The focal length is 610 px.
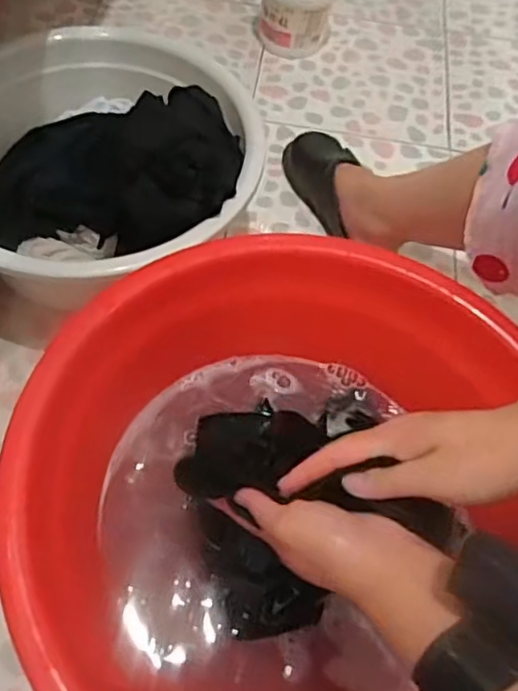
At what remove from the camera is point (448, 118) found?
996 millimetres

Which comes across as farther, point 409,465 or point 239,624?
point 239,624

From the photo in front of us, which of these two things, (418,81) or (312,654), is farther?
(418,81)

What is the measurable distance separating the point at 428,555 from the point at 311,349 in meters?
0.335

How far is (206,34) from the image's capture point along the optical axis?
104.5 cm

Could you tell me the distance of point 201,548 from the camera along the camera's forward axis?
0.574 meters

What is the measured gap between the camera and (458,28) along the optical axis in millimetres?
1110

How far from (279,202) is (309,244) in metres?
0.271

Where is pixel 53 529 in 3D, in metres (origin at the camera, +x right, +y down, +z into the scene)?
(-0.167, 0.148, 0.471)

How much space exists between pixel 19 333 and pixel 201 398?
0.244 m

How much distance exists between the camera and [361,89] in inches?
39.56

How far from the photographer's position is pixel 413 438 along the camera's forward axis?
0.373m

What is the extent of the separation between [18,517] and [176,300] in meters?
0.252

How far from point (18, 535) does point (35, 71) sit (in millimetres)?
610

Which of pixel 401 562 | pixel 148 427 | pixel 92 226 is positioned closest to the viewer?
pixel 401 562

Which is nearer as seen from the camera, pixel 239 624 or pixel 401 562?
pixel 401 562

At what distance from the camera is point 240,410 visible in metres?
0.648

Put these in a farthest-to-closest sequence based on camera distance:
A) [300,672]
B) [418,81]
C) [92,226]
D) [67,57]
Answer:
[418,81], [67,57], [92,226], [300,672]

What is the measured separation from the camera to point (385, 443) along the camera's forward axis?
37.8cm

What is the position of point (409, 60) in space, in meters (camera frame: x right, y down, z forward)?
(0.239, -0.470, 1.048)

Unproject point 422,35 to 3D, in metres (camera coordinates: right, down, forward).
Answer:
(0.269, -0.527, 1.085)

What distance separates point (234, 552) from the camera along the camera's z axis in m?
0.580

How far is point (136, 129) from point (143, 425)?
1.071 ft
